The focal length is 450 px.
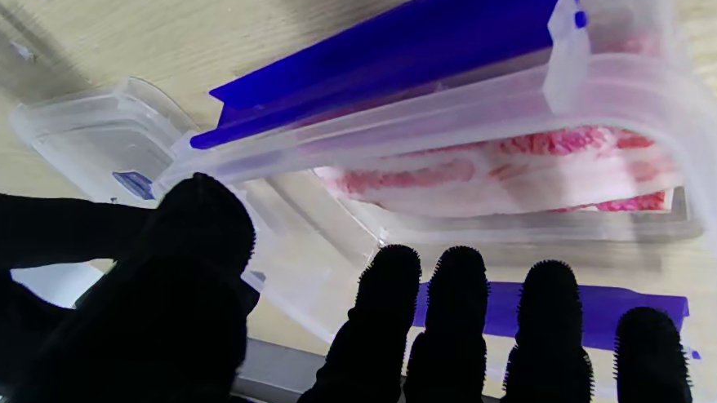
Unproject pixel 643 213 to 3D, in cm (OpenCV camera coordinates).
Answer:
(11.3, 0.5, 16.9)

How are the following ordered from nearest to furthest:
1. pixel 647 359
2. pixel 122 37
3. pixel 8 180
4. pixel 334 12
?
pixel 647 359 < pixel 334 12 < pixel 122 37 < pixel 8 180

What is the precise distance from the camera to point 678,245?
17.3 centimetres

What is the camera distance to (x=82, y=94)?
0.913 feet

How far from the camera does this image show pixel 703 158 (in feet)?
0.253

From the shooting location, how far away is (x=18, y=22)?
0.822 feet

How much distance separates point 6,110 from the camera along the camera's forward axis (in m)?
0.348

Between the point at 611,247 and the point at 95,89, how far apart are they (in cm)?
28.8

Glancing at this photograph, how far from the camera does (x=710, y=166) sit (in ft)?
0.254

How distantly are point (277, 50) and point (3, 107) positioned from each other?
0.282m

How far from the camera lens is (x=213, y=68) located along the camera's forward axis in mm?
209

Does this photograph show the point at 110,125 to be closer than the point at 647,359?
No

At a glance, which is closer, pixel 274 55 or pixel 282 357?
pixel 274 55

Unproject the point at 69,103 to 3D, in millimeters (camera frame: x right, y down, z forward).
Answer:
(-177, -60, 286)

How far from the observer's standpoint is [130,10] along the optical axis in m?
0.204

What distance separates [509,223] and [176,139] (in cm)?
19.5

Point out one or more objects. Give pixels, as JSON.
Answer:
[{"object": "bacon", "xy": [507, 168]}]
